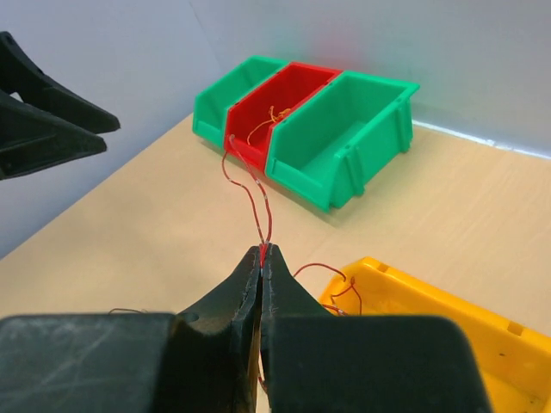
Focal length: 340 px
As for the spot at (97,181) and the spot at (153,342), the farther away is the spot at (97,181).
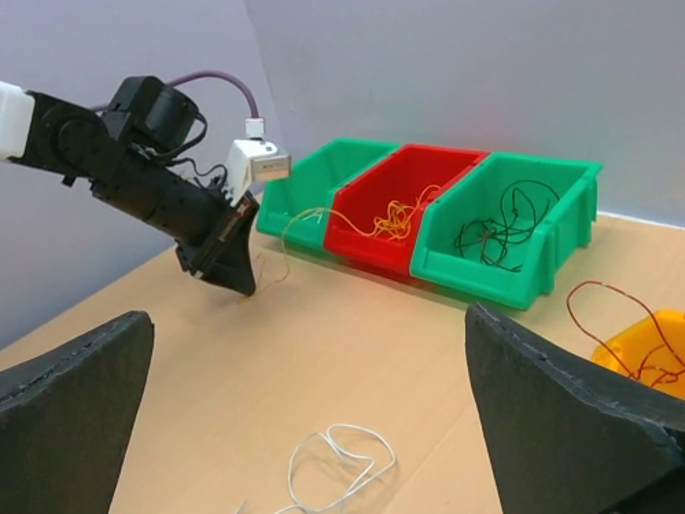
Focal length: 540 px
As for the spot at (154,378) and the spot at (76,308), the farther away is the spot at (76,308).
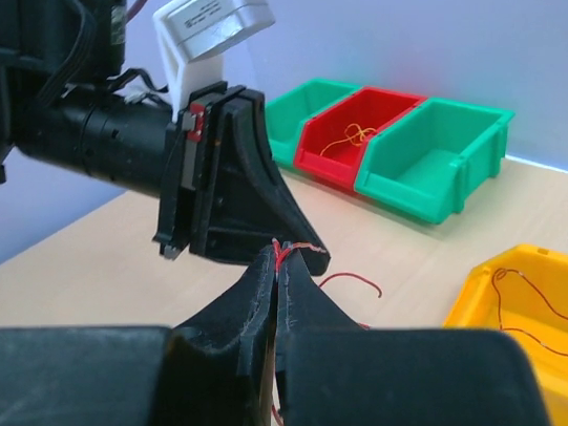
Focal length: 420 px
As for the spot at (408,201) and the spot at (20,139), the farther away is the spot at (408,201).
